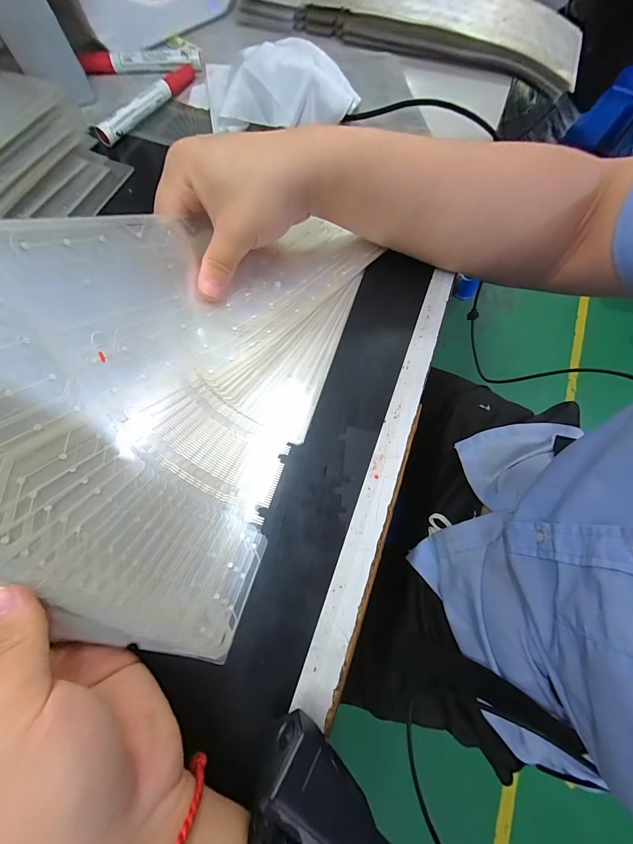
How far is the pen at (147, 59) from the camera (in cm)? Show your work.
Edge pixels: (81, 65), (200, 58)
Real span across the line of sight ≈ 13.3 cm
Span in pixels = √((200 - 81)² + (65 - 58)²) = 119 px
Focal length ≈ 300 px
Depth = focal length × real span / span in pixels = 300 × 13.3 / 119 = 33.5 cm
